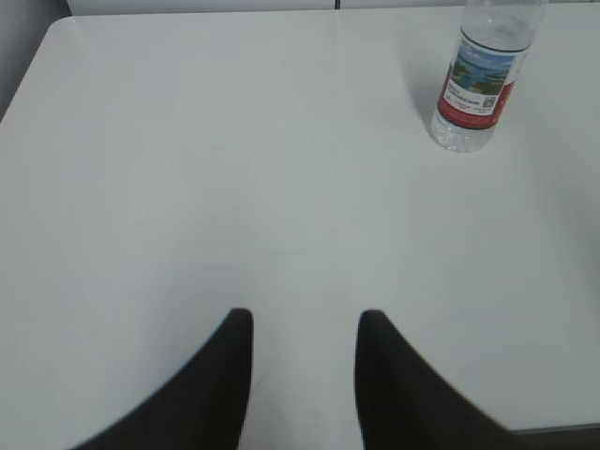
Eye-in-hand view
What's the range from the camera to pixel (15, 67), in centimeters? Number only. 60.0
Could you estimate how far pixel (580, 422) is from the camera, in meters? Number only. 0.316
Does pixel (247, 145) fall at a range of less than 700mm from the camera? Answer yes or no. yes
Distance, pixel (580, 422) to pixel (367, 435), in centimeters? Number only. 29.1
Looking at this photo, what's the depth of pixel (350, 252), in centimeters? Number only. 40.4
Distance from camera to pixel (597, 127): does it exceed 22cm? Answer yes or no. yes
